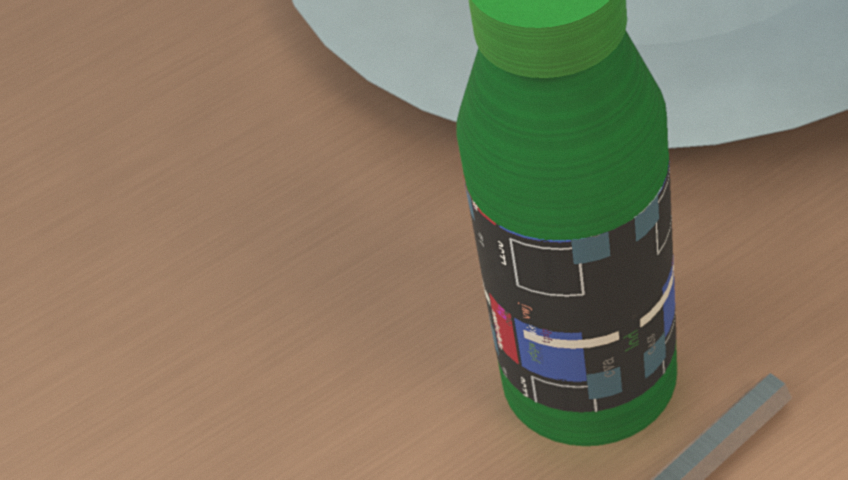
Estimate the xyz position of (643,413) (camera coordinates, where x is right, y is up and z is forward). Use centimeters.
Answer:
(5.2, -4.1, 39.8)

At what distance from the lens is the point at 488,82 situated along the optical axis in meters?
0.328

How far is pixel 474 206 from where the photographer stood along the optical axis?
1.160ft

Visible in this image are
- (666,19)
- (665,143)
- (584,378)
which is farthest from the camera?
(666,19)

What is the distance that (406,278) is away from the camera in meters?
0.443

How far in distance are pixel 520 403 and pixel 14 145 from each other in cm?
18.5

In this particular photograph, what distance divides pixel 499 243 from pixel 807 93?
0.134m

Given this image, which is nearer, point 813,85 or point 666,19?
point 813,85

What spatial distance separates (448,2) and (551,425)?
0.504ft

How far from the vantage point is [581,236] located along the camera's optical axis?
0.342 m

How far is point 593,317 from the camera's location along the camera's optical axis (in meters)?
0.363

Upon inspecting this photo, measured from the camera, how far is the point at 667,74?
0.463 metres

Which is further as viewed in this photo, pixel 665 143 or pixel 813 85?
pixel 813 85

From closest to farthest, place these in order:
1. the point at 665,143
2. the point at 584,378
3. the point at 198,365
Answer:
the point at 665,143
the point at 584,378
the point at 198,365

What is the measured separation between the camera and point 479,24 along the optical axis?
31.6 centimetres

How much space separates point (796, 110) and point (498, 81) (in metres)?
0.145

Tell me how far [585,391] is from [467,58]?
0.423ft

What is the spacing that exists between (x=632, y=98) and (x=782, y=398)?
10.4 cm

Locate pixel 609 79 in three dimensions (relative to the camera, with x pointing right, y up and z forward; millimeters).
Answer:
(36, 31, 323)

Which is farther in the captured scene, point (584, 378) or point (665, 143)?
point (584, 378)

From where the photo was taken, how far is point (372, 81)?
47.1cm

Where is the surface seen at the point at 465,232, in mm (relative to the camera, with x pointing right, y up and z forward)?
(11, 2, 451)

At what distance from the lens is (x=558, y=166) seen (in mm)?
329
